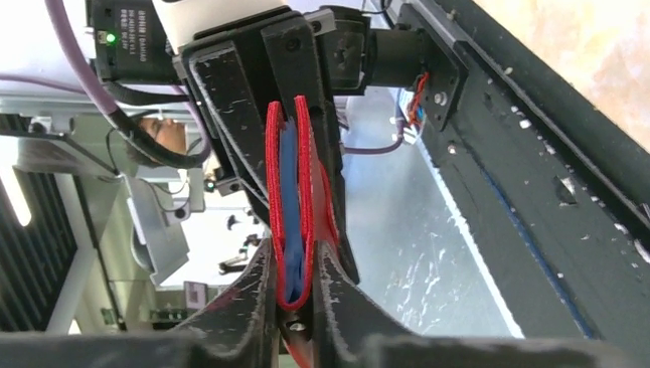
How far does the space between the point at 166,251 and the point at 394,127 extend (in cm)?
50.2

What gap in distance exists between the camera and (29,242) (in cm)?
378.8

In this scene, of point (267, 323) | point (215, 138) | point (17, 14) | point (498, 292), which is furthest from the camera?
point (17, 14)

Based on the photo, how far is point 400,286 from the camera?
1.830ft

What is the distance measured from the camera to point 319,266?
4.42 inches

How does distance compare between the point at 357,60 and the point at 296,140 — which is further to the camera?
the point at 357,60

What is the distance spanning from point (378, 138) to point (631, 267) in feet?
1.49

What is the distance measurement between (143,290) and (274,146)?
510.9 centimetres

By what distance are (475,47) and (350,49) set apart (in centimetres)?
11.9

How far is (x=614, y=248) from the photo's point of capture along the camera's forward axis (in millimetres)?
244

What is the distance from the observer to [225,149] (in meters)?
0.21

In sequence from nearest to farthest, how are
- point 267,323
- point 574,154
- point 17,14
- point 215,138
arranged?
1. point 267,323
2. point 215,138
3. point 574,154
4. point 17,14

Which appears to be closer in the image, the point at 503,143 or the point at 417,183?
the point at 503,143

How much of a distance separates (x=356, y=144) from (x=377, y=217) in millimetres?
180

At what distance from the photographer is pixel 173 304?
486.0cm

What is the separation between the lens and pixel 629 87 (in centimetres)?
23.7

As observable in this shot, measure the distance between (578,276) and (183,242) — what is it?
871 mm

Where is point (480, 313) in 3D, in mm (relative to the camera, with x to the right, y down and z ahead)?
(132, 110, 372)

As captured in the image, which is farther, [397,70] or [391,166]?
[391,166]

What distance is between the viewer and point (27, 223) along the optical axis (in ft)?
12.15

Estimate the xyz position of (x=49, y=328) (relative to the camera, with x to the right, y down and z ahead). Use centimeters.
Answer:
(-272.0, 142.6, 415.5)

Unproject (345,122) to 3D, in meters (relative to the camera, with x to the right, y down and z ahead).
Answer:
(0.039, -0.122, 0.861)

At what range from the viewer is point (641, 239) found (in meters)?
0.23
